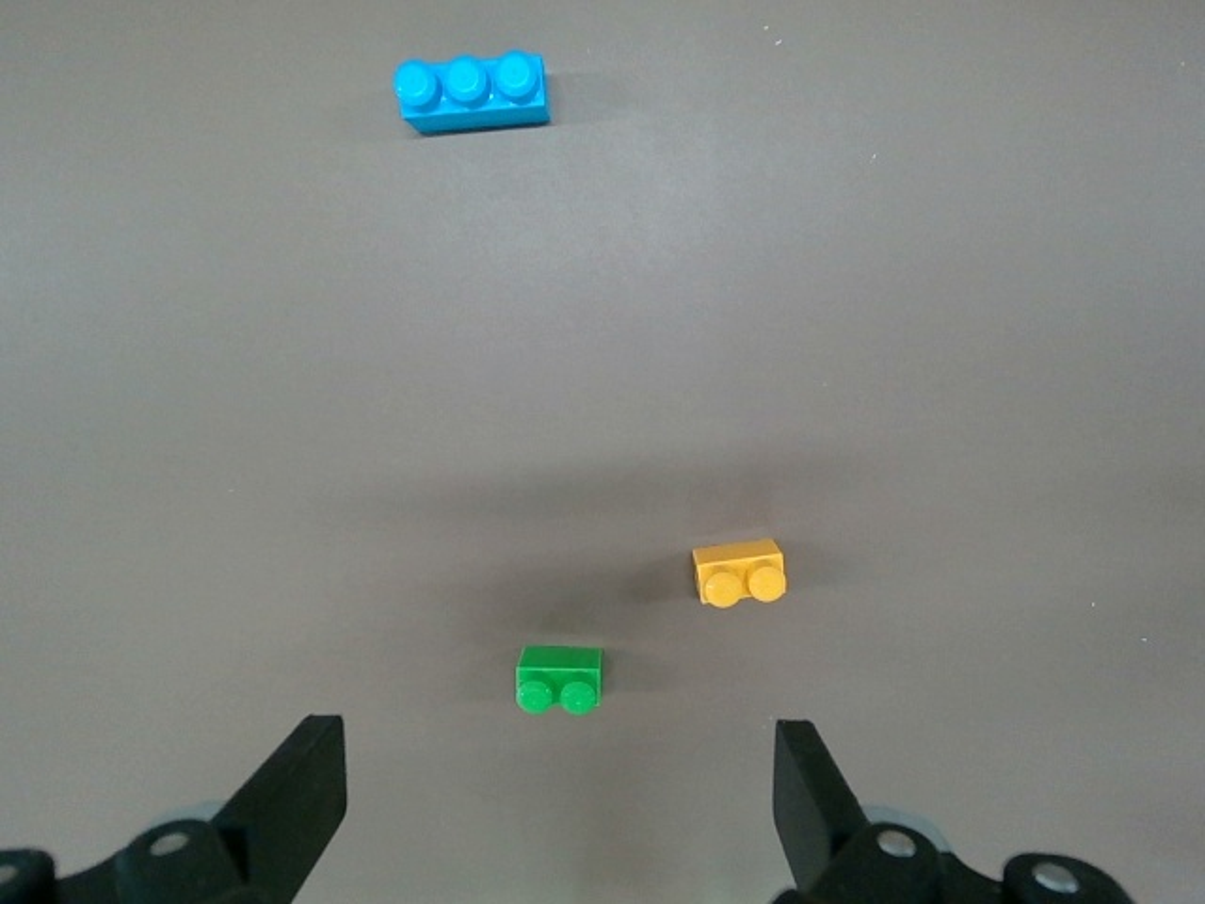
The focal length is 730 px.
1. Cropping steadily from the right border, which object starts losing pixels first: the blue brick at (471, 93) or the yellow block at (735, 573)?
the yellow block
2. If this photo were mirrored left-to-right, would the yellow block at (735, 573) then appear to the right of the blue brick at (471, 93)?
no
